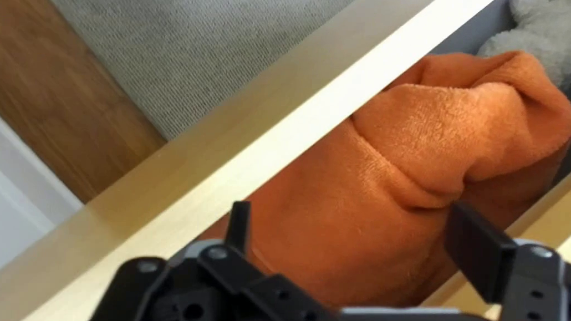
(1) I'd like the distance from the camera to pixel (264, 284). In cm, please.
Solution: 9.4 cm
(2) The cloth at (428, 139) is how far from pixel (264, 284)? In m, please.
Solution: 0.207 m
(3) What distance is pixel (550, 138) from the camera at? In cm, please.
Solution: 28.4 cm
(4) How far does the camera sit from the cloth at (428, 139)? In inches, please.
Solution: 10.7 in
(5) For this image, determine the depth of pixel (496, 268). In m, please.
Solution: 0.129 m
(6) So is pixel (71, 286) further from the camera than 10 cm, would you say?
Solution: yes
